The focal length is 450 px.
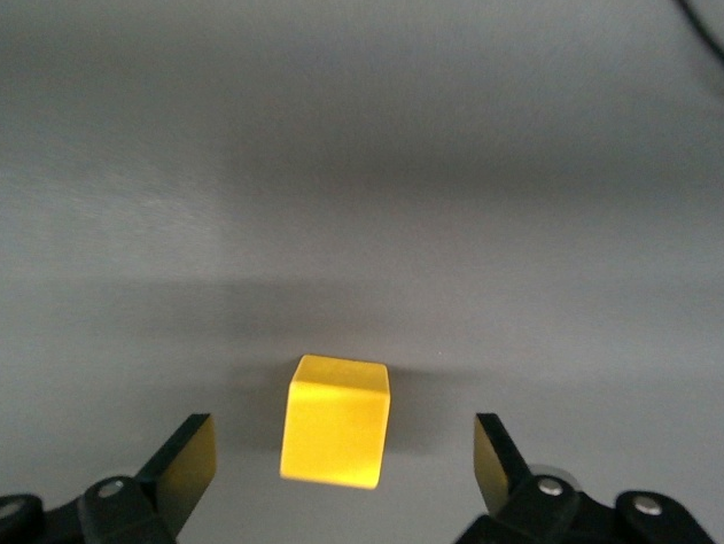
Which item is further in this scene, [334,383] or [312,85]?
[312,85]

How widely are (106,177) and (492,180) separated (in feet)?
0.725

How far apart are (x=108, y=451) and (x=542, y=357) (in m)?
0.267

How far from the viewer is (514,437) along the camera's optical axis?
26.8 cm

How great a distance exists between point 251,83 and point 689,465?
1.140ft

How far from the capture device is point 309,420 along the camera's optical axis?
0.700 ft

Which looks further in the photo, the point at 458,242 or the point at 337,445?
the point at 458,242

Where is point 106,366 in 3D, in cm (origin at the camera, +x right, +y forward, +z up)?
(-15.2, 26.2, -5.6)

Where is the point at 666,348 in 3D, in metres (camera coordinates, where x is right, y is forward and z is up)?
(0.183, 0.264, -0.046)

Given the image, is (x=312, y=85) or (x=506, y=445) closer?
(x=506, y=445)

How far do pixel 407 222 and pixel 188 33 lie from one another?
16.1cm

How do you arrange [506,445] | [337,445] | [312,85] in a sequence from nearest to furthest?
[506,445] → [337,445] → [312,85]

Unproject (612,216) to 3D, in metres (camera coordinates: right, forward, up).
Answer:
(0.146, 0.256, 0.032)

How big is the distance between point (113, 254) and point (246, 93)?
0.120 meters

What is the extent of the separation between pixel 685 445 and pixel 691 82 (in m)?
0.217

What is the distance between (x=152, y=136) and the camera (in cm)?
25.0

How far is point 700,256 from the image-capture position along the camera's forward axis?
0.849ft

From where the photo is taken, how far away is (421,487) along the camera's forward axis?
0.271 metres

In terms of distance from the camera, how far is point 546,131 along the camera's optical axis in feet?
0.826

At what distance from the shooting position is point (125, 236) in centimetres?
25.5

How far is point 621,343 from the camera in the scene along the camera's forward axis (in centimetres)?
26.3

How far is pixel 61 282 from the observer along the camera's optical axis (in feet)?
0.844

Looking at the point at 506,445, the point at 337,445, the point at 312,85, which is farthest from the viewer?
the point at 312,85
